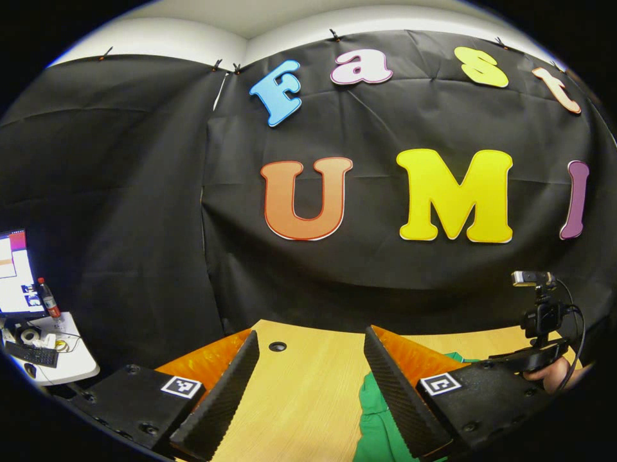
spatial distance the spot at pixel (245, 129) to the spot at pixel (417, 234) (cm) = 65.4
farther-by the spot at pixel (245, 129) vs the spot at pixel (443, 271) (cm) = 12.2
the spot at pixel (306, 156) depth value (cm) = 55.2
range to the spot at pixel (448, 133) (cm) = 39.8
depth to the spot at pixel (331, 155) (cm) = 53.0
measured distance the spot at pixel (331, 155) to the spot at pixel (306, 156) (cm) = 7.1
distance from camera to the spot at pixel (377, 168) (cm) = 49.5
